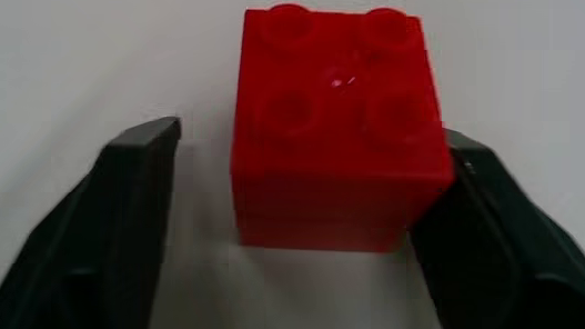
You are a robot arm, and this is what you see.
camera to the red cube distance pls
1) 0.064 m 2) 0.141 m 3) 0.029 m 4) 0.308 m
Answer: 1
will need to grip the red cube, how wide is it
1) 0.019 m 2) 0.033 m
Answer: 2
